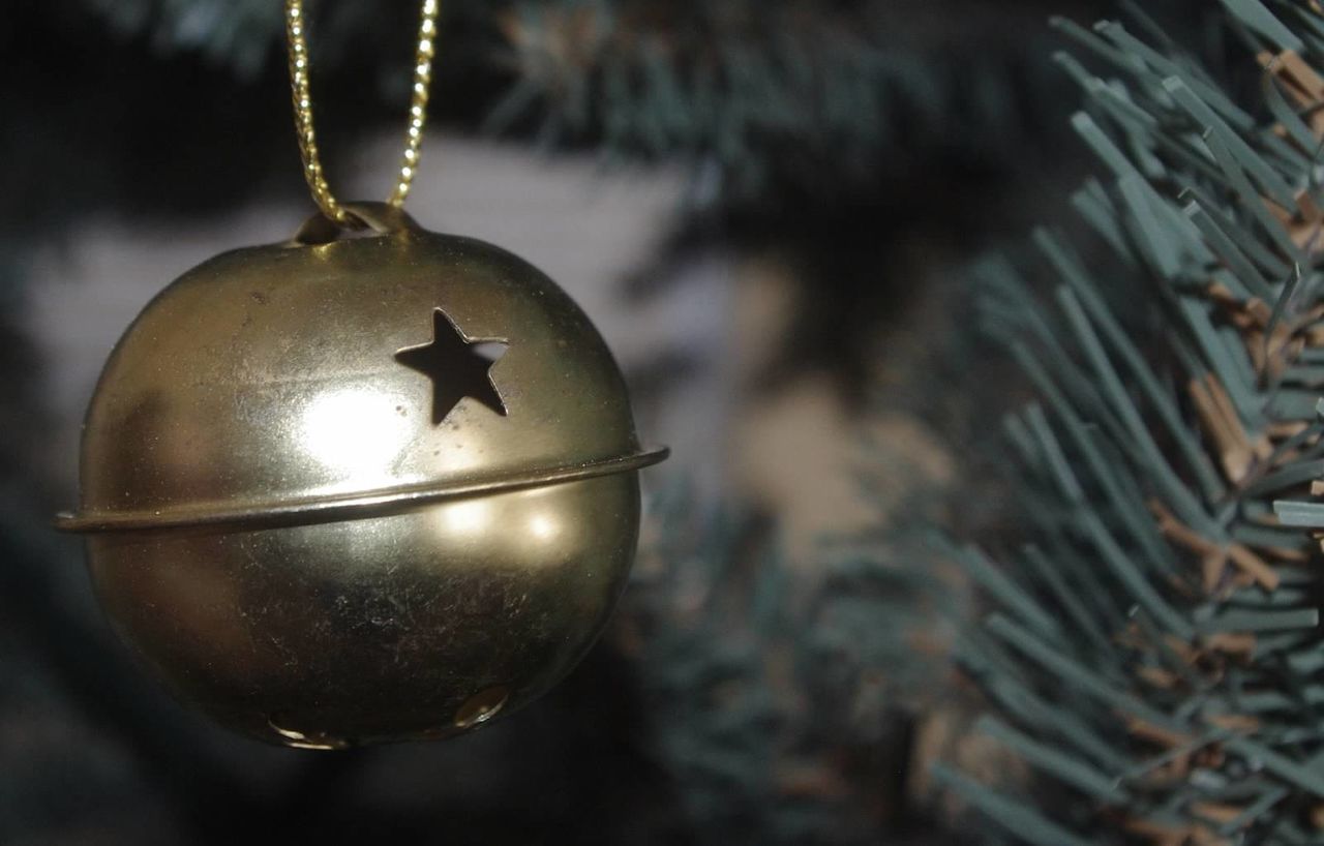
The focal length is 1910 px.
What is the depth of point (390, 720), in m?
0.147
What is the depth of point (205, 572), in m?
0.142
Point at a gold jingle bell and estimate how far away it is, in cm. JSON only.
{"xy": [360, 485], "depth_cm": 14.0}
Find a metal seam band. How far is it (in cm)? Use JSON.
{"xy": [353, 501], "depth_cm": 13.8}
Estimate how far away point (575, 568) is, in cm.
14.8
